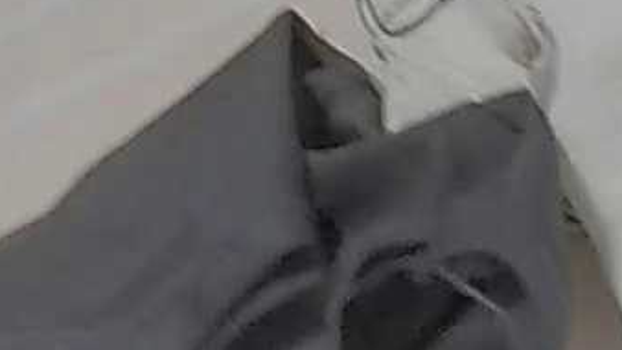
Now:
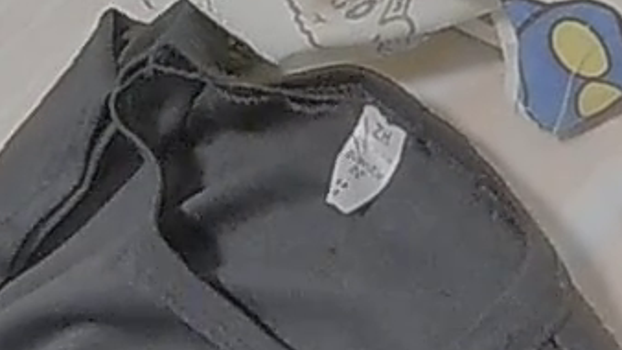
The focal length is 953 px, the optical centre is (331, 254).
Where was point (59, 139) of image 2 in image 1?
[178, 245]
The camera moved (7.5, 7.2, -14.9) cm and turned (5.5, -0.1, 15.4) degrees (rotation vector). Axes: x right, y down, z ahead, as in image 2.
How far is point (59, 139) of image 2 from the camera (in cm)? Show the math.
Match in image 1: (178, 245)
Lens distortion: small
Without the rotation = (178, 245) rotated by (-5.5, 0.1, -15.4) degrees = (194, 377)
Shift in y = 377 − 139 = 238 px
Pixels from centre = 377 − 254 = 123 px
Depth = (focal length × move down − pixels from centre × move ahead) ÷ shift = (953 × 7.2 − 123 × (-14.9)) ÷ 238 = (6861.6 − (-1832.7)) ÷ 238 = 8694.3 ÷ 238 = 36.5 cm
